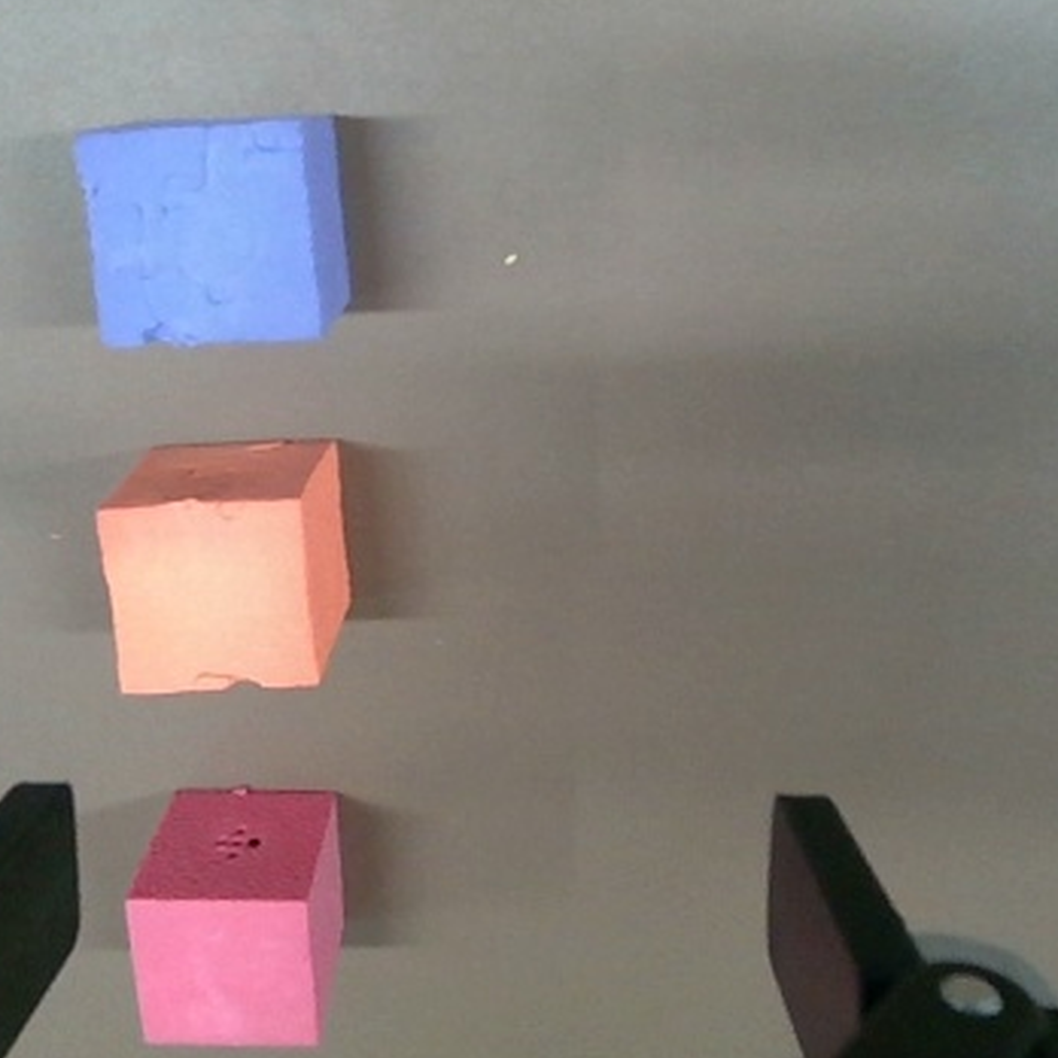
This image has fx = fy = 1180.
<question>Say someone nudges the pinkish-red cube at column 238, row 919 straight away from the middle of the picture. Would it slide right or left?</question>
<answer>left</answer>
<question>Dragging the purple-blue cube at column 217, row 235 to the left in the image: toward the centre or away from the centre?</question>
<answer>away from the centre</answer>
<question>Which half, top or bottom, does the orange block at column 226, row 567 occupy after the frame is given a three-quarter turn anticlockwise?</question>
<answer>top</answer>
